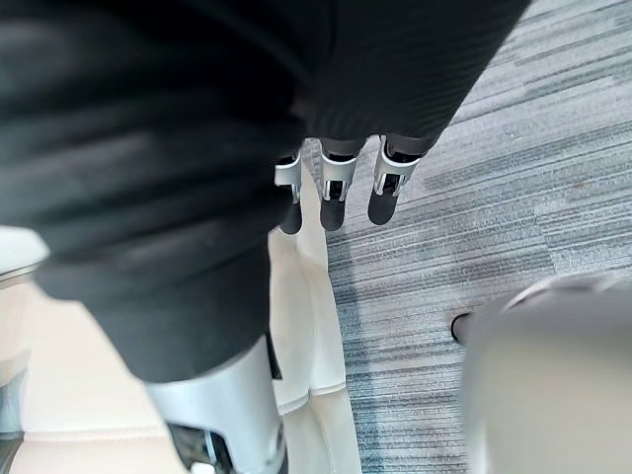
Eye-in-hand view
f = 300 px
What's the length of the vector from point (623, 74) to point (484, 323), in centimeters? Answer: 70.1 cm
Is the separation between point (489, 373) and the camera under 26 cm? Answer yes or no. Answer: yes
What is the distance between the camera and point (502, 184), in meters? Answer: 0.561 m
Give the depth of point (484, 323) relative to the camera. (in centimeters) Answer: 16.6 cm
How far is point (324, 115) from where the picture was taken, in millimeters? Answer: 80 mm
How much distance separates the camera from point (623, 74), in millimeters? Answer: 525 mm
